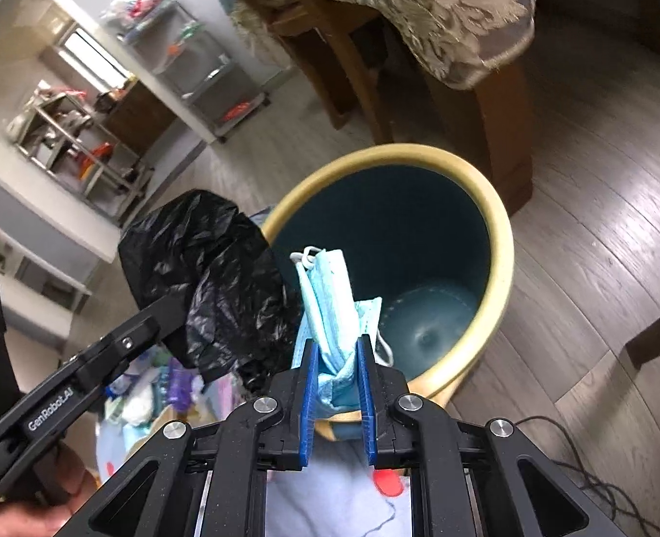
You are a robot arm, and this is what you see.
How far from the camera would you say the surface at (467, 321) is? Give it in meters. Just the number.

0.40

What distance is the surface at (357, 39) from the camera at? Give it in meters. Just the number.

0.79

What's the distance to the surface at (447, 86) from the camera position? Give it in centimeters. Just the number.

28

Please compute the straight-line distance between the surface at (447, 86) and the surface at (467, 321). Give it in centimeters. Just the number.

32

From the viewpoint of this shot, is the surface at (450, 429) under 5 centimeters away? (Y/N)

N

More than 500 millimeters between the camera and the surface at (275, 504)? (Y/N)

N

